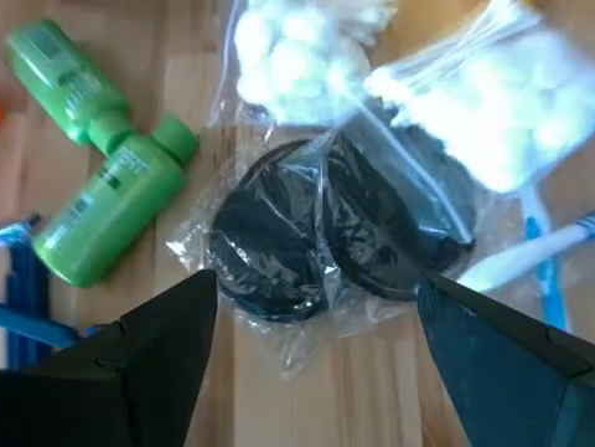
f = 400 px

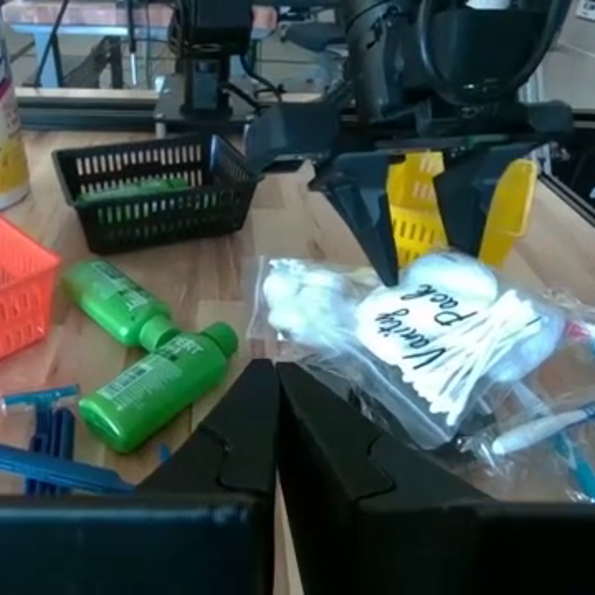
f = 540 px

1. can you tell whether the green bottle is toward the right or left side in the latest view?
left
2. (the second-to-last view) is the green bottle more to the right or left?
left
